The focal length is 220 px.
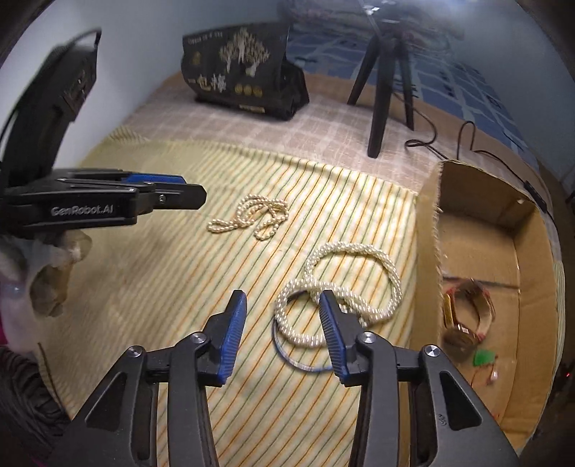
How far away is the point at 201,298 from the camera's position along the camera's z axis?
0.18 metres

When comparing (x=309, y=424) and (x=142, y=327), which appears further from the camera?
(x=142, y=327)

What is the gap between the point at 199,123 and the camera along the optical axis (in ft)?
0.99

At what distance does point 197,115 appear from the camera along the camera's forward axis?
31.7 centimetres

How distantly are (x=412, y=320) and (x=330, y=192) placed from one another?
143 millimetres

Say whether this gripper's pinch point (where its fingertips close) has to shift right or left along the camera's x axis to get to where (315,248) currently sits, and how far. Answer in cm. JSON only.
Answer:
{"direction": "right", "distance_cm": 2.7}

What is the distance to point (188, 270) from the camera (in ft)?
0.63

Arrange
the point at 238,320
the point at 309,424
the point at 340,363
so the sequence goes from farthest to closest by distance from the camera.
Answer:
the point at 309,424 > the point at 238,320 > the point at 340,363

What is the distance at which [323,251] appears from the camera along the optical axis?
18.6 cm

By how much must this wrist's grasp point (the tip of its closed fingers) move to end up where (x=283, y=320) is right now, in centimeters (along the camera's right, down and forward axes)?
(-0.1, 2.7, 3.3)

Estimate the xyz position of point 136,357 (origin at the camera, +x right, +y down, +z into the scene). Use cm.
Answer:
(-5.4, 4.4, 5.9)

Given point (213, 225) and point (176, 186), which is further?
point (213, 225)

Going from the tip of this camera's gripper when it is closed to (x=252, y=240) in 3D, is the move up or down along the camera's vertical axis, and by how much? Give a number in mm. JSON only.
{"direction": "up", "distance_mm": 35}

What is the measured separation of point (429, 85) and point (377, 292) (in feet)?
1.90

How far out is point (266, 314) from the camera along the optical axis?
6.68 inches

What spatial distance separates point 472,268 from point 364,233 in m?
0.12

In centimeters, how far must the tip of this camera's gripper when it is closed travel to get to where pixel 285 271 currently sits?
5.6

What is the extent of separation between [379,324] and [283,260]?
0.10 m

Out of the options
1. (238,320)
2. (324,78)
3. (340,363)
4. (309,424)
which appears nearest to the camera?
(340,363)

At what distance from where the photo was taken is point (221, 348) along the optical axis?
7.2 cm

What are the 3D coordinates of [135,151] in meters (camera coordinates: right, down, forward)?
(-0.249, -0.147, 0.292)

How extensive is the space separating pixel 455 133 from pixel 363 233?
28.7cm

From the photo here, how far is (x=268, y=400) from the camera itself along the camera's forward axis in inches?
5.43

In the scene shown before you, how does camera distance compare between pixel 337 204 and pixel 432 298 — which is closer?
pixel 432 298

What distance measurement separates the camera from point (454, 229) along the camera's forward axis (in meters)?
0.18

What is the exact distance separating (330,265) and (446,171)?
139 millimetres

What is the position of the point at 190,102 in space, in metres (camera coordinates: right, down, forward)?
(-0.181, -0.267, 0.347)
